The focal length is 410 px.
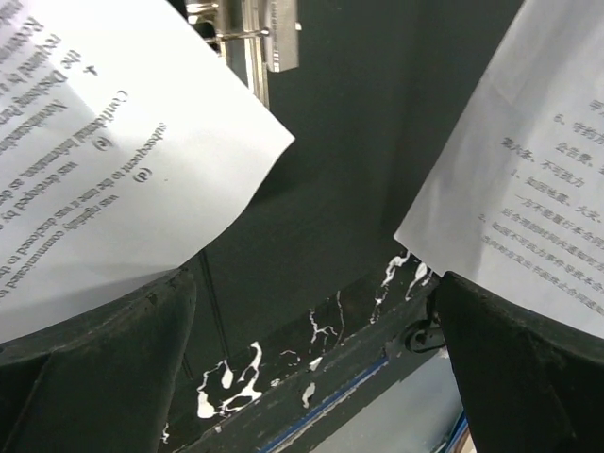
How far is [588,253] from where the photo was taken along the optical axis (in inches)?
6.10

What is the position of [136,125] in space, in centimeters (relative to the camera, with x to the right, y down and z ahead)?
(-4.6, -2.8, 11.7)

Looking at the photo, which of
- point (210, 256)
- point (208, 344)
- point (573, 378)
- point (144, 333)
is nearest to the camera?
point (573, 378)

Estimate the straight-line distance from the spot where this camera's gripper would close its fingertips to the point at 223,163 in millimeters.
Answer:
52

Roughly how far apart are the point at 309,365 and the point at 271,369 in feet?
0.118

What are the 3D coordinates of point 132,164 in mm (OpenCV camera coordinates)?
(-50, -18, 123)

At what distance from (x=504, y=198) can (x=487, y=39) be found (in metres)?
0.104

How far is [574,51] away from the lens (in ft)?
0.430

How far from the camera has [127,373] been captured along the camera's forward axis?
0.332ft

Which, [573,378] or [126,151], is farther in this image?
[126,151]

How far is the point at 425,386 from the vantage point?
1.549 feet

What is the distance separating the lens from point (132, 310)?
0.106 metres

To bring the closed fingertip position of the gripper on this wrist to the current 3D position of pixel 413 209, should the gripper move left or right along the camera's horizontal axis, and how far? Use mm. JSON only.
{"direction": "right", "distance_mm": 53}

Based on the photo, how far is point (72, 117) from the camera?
0.108 m

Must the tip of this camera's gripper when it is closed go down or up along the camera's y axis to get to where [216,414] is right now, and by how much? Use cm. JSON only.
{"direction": "down", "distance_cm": 8.7}

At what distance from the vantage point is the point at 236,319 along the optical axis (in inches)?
7.76

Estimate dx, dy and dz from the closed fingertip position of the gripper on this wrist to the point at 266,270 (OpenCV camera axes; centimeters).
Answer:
(-2.1, 0.2, 4.4)

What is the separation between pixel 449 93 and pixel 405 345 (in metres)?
0.233

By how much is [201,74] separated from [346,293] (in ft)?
0.551

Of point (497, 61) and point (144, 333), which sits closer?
point (144, 333)

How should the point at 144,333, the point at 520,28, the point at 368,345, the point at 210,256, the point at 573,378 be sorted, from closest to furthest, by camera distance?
the point at 573,378, the point at 144,333, the point at 520,28, the point at 210,256, the point at 368,345

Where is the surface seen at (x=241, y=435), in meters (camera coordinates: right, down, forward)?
(-0.039, 0.134, 0.261)

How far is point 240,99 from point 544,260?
13.7 cm

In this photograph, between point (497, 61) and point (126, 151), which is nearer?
point (126, 151)

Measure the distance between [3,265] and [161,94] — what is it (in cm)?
6.7

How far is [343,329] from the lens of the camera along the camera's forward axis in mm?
276

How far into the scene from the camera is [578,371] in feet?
0.218
